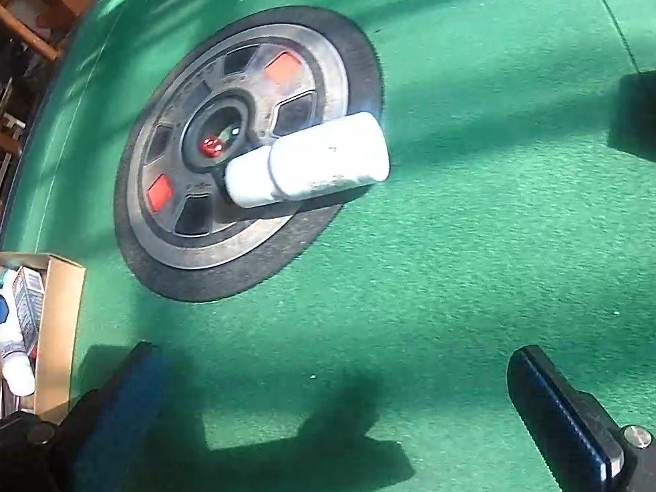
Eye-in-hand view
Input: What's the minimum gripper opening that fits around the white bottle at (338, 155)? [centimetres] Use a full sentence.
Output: To grasp the white bottle at (338, 155), the gripper must open about 3.2 centimetres.
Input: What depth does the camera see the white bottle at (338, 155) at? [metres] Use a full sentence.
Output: The depth of the white bottle at (338, 155) is 0.182 metres.
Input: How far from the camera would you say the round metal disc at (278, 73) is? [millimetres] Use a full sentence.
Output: The round metal disc at (278, 73) is at a depth of 263 millimetres.
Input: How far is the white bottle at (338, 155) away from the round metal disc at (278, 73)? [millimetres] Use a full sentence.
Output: As the crow flies, the white bottle at (338, 155) to the round metal disc at (278, 73) is 116 millimetres.
